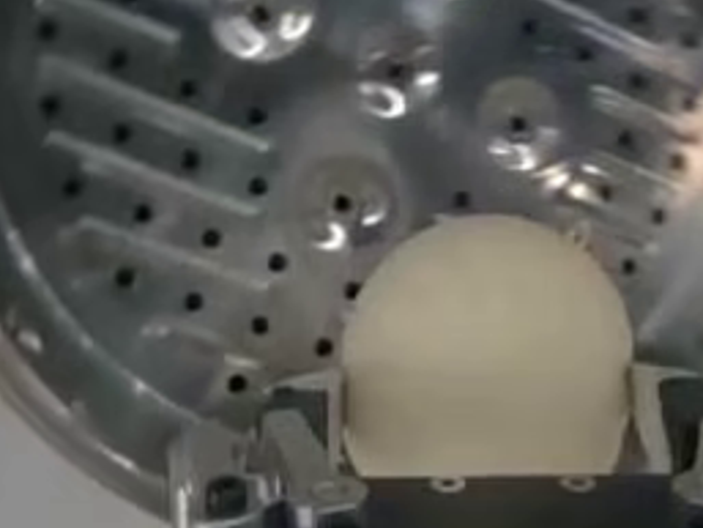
the spot at pixel 220,165 z-depth	32 cm.
the spot at pixel 556,132 z-depth	33 cm.
the spot at pixel 378,67 z-depth	32 cm.
the spot at pixel 657,526 z-depth	15 cm.
the spot at pixel 318,272 z-depth	33 cm.
the spot at pixel 507,504 z-depth	16 cm.
range to the spot at pixel 220,192	32 cm.
3D distance between the spot at pixel 220,192 and the spot at pixel 507,504	19 cm.
